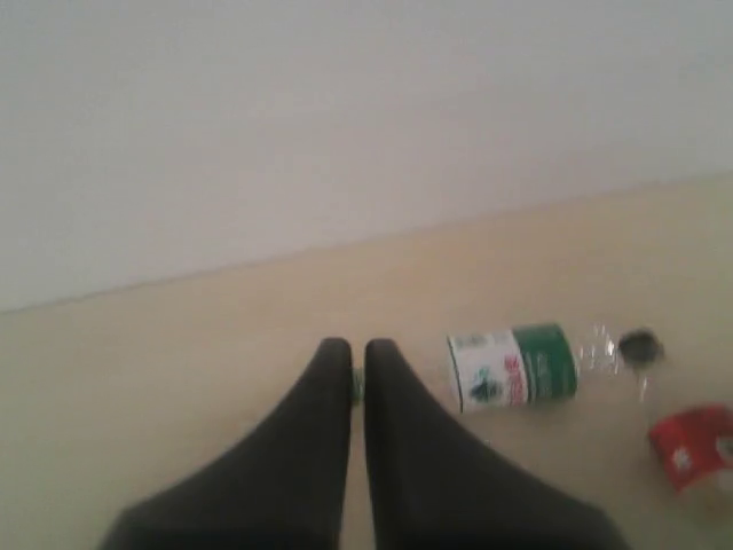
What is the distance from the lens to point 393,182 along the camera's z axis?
1.976 feet

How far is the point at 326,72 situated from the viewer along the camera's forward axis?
50.4cm

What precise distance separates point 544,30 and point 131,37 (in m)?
0.355

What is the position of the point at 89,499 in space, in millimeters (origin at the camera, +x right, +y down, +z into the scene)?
(-237, 215, 492)

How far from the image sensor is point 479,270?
603 millimetres

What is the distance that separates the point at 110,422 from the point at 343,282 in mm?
266

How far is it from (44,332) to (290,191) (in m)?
0.326

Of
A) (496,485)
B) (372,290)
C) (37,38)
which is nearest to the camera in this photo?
(496,485)

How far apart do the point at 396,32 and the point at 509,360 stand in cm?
29.1

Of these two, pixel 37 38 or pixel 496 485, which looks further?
pixel 37 38

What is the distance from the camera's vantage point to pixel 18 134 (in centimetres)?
50.8

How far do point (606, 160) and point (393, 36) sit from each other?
0.292 meters

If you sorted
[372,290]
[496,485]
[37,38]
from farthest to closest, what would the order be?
[372,290], [37,38], [496,485]

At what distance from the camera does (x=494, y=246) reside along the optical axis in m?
0.626

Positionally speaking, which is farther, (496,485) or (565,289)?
(565,289)

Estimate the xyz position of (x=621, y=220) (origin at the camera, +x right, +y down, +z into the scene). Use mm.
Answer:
(282, -32, 624)

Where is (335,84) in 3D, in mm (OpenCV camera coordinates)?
(-27, -150, 513)

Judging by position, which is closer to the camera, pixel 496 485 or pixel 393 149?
pixel 496 485

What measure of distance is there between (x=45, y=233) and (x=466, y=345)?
43.9 cm

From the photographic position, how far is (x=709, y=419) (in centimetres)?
40.4

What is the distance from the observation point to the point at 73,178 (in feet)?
1.786

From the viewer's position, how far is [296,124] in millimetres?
536

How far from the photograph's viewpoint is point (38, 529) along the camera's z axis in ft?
1.573
